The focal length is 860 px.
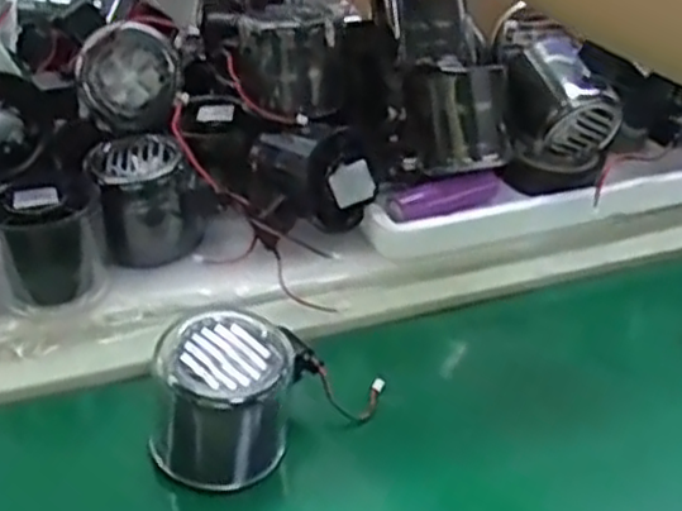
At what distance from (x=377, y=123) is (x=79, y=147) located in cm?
17.9

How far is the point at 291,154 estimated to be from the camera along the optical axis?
486 mm

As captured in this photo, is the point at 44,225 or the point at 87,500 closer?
the point at 44,225

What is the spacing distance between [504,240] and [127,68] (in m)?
0.229

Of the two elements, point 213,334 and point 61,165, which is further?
point 61,165

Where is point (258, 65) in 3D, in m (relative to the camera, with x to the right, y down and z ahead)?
(-0.047, -0.108, 0.488)

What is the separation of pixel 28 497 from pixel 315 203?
0.929 ft

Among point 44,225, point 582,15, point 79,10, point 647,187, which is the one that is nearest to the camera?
point 582,15

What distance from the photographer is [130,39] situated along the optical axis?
466 mm

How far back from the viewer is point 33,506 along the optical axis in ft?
1.843

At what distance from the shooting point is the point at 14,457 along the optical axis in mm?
557

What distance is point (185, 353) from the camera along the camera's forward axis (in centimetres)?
34.7

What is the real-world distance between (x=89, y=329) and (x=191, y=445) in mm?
98

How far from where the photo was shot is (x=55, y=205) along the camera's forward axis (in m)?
0.412

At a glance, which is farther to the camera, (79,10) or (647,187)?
(647,187)

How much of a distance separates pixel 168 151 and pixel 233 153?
38mm

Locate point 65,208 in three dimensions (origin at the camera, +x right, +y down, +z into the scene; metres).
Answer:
(-0.132, -0.023, 0.411)

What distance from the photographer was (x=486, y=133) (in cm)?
48.8

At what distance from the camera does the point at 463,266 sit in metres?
0.479

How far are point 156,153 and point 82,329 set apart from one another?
103 millimetres

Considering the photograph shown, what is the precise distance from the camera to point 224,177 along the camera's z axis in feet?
1.553

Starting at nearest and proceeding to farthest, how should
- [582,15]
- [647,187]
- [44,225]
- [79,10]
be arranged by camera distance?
1. [582,15]
2. [44,225]
3. [79,10]
4. [647,187]

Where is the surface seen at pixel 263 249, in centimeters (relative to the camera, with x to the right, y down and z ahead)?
(-4.3, -0.3, 47.5)
